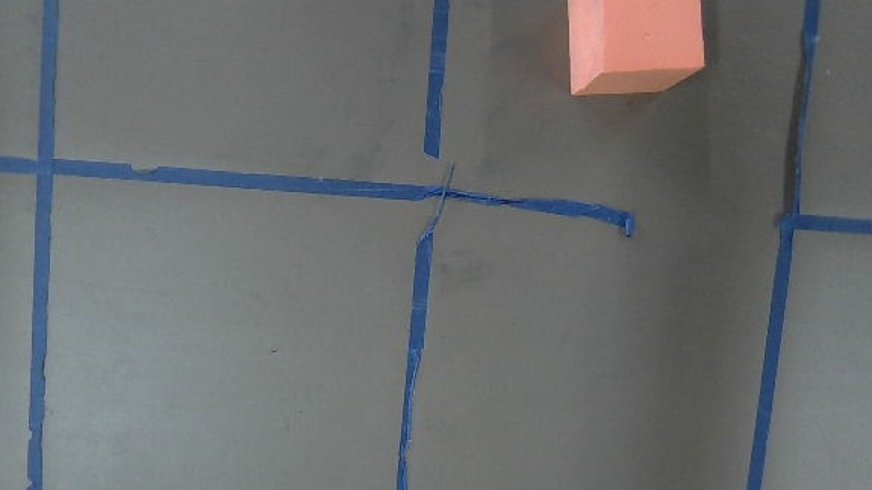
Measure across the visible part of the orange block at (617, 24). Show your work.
True size ≈ 7.6 cm
Edge pixels: (570, 27), (701, 21)
Apparent size = √((701 - 570)² + (27 - 21)²) = 131 px
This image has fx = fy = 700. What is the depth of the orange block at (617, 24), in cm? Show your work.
Distance = focal length × true size / apparent size = 700 × 7.6 / 131 = 40.6 cm
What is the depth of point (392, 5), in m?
0.440
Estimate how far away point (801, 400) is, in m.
0.473
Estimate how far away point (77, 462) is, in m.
0.466
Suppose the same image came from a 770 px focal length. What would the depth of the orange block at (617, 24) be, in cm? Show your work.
Distance = focal length × true size / apparent size = 770 × 7.6 / 131 = 44.7 cm
